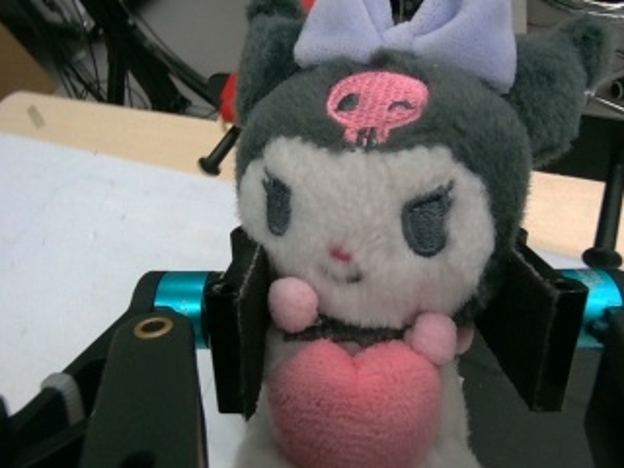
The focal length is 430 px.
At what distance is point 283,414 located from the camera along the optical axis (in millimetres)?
63

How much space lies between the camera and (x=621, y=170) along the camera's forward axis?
0.117 metres

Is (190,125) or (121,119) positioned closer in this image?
(190,125)

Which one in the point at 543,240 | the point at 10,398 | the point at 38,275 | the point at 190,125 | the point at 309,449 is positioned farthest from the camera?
the point at 190,125

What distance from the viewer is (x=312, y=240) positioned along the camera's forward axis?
0.223 feet

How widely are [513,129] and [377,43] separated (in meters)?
0.028

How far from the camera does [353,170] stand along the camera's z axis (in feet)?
0.213

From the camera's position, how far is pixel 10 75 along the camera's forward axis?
5.473ft

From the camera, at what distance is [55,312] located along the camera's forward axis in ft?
1.254

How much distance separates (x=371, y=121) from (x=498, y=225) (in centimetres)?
2.7

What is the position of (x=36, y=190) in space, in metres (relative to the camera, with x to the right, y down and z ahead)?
(-0.307, -0.049, 0.482)

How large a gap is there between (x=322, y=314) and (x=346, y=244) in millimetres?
13

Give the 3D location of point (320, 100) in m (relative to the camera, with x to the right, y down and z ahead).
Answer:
(0.002, -0.023, 0.072)

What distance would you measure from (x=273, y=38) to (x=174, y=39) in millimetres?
2035

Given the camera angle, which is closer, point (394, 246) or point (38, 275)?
point (394, 246)

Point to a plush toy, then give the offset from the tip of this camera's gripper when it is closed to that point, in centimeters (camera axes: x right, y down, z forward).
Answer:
(375,217), offset (-0.4, -0.9, -4.8)

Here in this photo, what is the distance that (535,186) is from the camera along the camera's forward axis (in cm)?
35.3

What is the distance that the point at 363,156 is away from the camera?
0.213 ft
